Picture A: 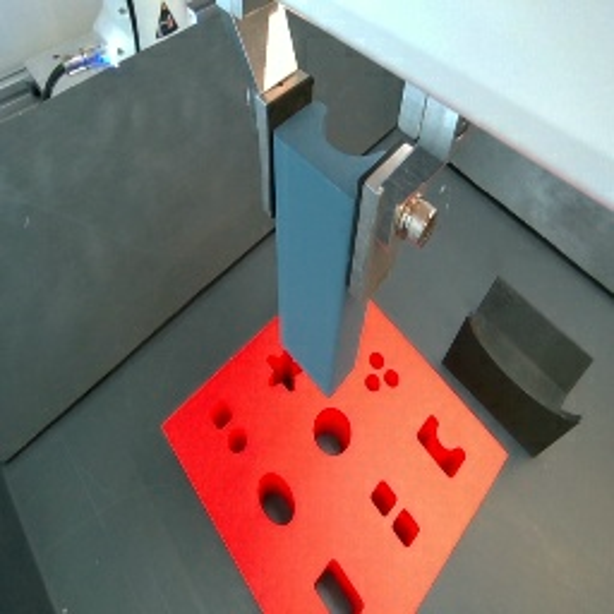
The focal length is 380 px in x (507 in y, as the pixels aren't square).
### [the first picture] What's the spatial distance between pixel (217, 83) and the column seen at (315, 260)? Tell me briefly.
Around 37.6 centimeters.

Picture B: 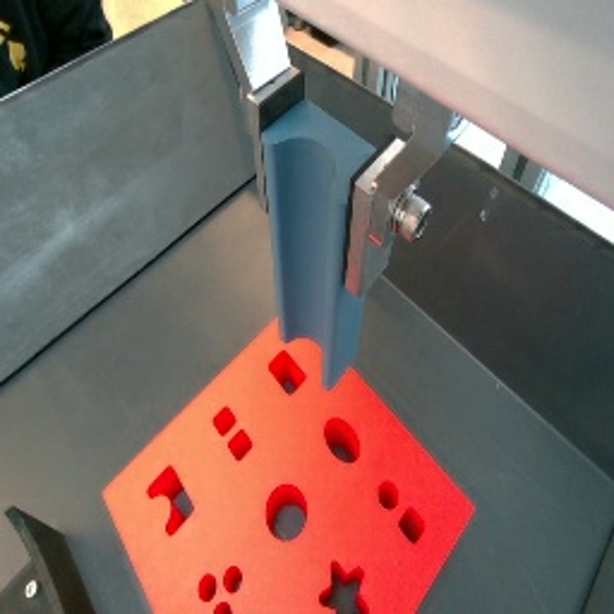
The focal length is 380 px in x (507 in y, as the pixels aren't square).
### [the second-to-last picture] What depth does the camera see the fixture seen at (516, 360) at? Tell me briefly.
Looks like 43.5 centimeters.

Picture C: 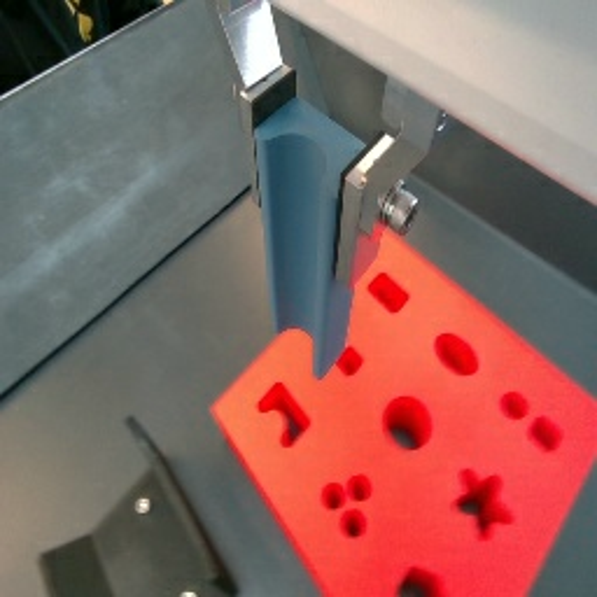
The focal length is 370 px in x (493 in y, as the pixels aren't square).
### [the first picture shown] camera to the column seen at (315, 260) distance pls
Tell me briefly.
Around 14.0 centimeters.

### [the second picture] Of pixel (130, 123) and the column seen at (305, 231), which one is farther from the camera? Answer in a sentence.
The farther one is pixel (130, 123).

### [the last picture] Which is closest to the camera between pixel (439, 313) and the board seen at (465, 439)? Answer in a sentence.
Pretty sure it's the board seen at (465, 439).

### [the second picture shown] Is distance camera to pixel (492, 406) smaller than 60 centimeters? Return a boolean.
true

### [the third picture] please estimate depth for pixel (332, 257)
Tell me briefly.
13.3 centimeters from the camera.

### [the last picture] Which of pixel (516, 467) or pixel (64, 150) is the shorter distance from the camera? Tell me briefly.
Closer: pixel (516, 467)

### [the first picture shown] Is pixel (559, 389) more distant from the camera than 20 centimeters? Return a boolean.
true

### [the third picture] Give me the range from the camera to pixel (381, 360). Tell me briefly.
Estimated at 31.8 centimeters.

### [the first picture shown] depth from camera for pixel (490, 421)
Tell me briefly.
About 41.0 centimeters from the camera.

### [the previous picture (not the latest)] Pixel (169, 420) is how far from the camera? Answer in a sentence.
The camera is 40.4 centimeters from pixel (169, 420).

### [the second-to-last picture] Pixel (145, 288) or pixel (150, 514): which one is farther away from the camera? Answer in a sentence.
Pixel (145, 288) is the farther one.

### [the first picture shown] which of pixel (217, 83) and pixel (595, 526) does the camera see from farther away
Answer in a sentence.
That's pixel (217, 83).

